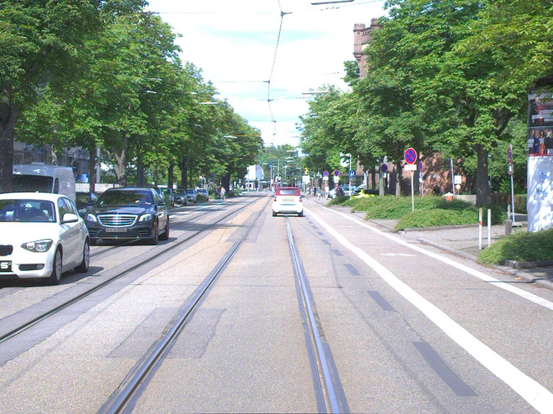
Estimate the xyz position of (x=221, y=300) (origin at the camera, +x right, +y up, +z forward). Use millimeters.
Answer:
(-738, -1237, 15728)

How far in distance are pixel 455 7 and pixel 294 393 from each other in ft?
123

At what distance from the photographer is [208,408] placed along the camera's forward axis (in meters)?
8.09

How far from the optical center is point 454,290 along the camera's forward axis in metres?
17.9

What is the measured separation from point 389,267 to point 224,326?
1022 cm

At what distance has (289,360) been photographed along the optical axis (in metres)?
10.4

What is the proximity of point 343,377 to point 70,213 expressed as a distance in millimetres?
10498

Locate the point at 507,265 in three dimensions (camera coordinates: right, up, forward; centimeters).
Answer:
(460, -116, 2357)

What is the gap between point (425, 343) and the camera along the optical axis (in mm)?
11743

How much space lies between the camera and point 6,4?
3810cm

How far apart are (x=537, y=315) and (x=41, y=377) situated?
286 inches

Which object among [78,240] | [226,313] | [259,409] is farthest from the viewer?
[78,240]

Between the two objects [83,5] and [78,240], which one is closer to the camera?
[78,240]

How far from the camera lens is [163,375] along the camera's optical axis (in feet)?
31.3

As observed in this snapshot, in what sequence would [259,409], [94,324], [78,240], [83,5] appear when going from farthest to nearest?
[83,5], [78,240], [94,324], [259,409]

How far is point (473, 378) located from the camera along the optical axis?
9536mm

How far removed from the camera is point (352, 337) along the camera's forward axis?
11978 mm

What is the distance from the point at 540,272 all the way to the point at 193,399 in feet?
47.3

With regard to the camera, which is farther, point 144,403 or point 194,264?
point 194,264

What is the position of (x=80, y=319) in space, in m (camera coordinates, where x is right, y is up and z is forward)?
(-2.20, -1.26, 13.28)

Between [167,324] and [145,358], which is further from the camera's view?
[167,324]

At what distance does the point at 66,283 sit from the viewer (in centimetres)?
1817

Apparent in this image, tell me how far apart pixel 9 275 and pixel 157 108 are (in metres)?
52.6
